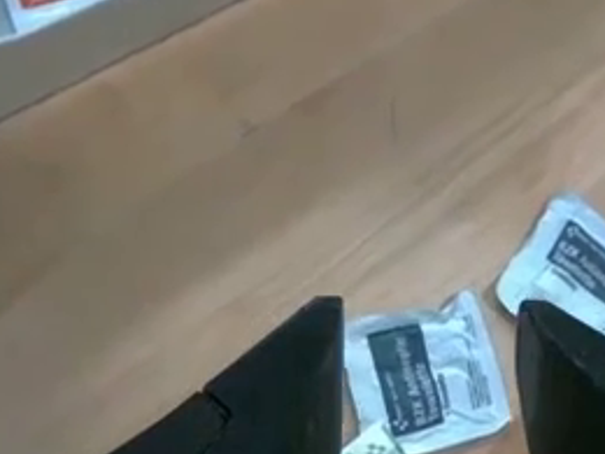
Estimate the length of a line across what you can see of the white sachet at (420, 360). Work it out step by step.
Actual size ≈ 4.8 cm
Endpoints: (408, 313), (443, 448)
Apparent size = √((443 - 408)² + (448 - 313)²) = 139 px
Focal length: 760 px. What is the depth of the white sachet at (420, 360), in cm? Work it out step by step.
Depth = focal length · actual size / apparent size = 760 · 4.8 / 139 = 26.2 cm
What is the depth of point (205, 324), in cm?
25.1
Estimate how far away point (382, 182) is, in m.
0.280
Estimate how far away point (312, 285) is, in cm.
26.4
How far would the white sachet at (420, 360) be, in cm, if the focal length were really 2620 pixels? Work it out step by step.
Depth = focal length · actual size / apparent size = 2620 · 4.8 / 139 = 90.5 cm
